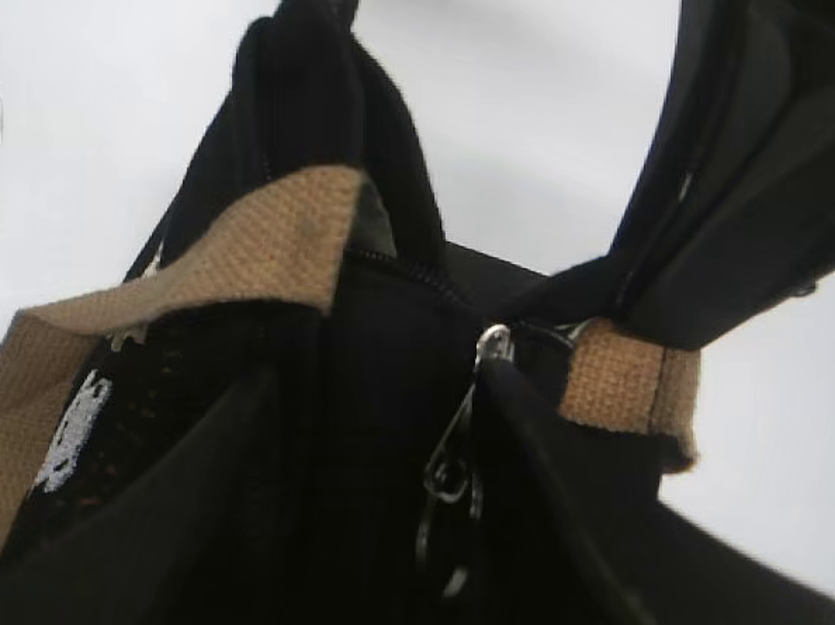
**Question:** How far is the bag at x=203, y=462 from the end of the gripper fingers?
**Answer:** about 0.041 meters

